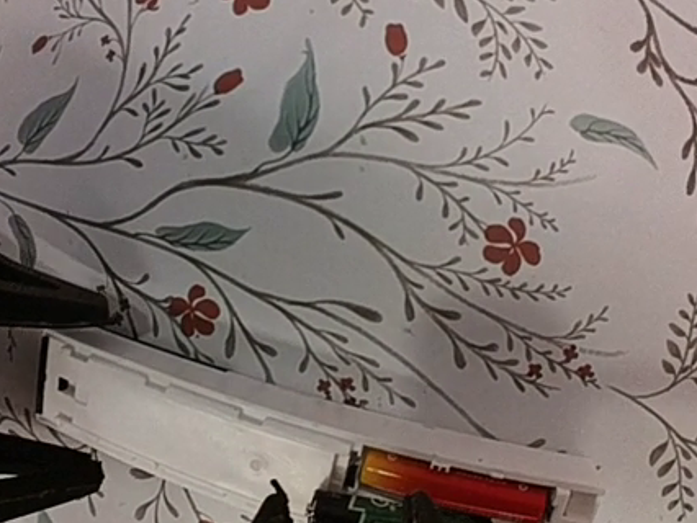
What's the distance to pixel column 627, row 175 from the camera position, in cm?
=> Seen from the camera, pixel column 627, row 175 lies at a depth of 13 cm.
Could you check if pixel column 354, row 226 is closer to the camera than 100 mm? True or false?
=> false
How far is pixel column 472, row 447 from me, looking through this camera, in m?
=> The camera sees pixel column 472, row 447 at a depth of 0.13 m.
